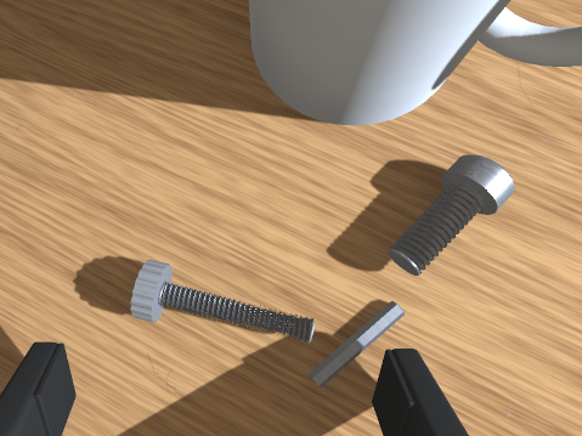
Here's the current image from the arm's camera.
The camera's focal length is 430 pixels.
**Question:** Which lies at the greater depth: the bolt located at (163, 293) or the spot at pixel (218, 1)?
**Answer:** The spot at pixel (218, 1) is more distant.

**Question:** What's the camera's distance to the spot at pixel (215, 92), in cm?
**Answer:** That's 15.6 centimetres.

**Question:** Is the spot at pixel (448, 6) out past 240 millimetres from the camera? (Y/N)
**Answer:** N

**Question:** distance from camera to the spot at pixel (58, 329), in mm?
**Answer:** It's about 136 millimetres away.

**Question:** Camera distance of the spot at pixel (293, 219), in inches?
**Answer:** 5.9 inches.

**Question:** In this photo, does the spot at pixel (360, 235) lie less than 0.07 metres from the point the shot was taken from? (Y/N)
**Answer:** N

